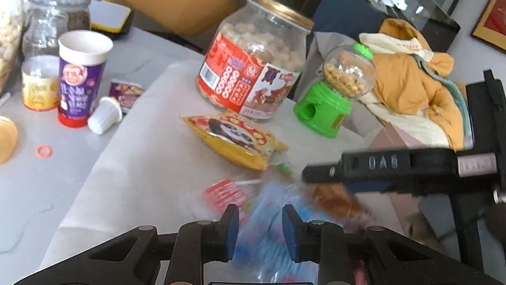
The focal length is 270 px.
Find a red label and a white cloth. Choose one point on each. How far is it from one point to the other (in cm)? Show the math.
Red label: at (255, 63), depth ≈ 27.9 cm
White cloth: at (144, 167), depth ≈ 18.8 cm
Offset in the image plane ≈ 13.3 cm
Depth offset = 27.9 − 18.8 = 9.1 cm
Total distance = √(offset in the image plane² + depth offset²) = √(13.3² + 9.1²) = 16.1 cm
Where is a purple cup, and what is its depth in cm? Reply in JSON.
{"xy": [80, 78], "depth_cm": 28.3}
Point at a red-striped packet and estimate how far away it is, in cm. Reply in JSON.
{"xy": [226, 192], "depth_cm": 19.8}
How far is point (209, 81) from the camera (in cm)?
30.5
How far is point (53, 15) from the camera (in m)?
0.287
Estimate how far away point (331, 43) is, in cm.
138.2
